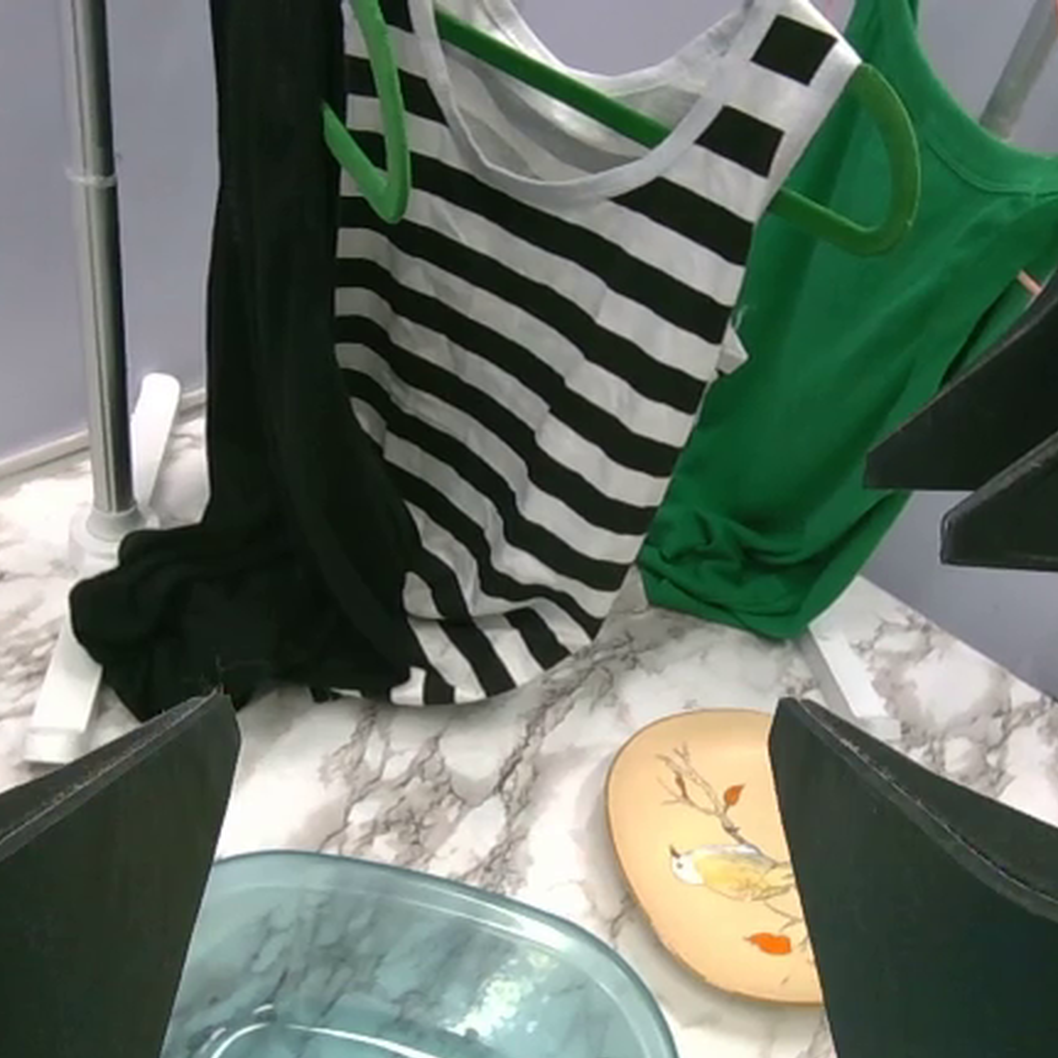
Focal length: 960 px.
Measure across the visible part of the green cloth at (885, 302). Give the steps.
Physical size ≈ 36.6 cm
Edges: (743, 627), (967, 117)
Size in the image = √((967 − 743)² + (627 − 117)²) = 557 px
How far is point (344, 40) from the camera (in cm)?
37.9
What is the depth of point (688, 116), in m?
0.437
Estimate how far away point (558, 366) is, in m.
0.533
